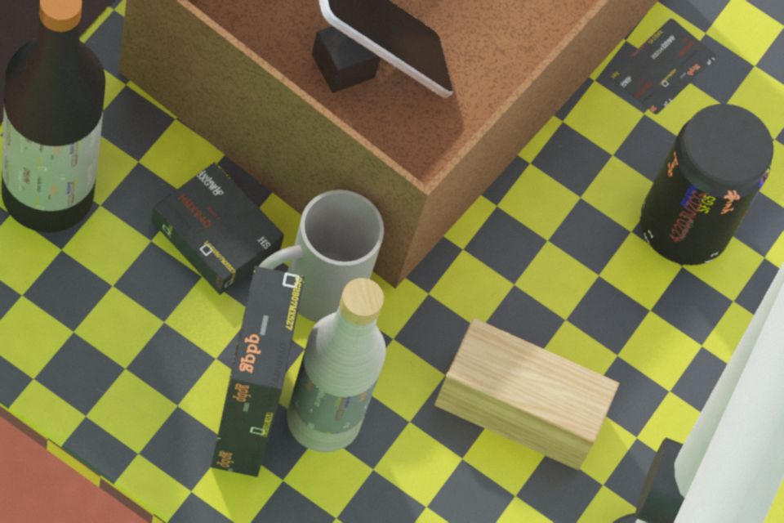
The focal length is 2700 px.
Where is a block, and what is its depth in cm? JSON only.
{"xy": [527, 394], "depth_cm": 212.5}
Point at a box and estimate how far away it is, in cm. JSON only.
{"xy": [257, 371], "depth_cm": 197.2}
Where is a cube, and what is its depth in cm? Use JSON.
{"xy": [343, 60], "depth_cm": 225.3}
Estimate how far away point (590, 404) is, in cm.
212.9
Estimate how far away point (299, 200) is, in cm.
221.7
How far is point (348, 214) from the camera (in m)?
2.153
